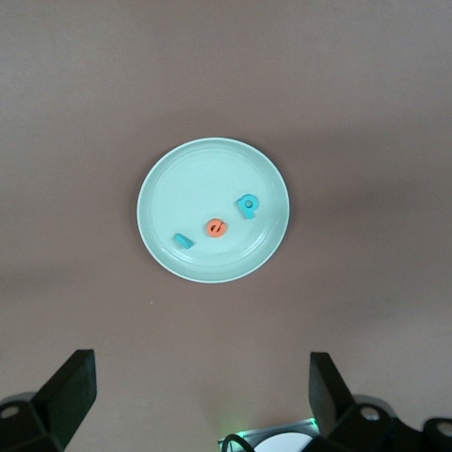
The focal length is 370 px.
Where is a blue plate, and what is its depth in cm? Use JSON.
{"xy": [214, 198], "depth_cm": 49.0}
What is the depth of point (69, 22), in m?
0.400
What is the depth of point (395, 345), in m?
0.619
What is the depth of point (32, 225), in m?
0.478
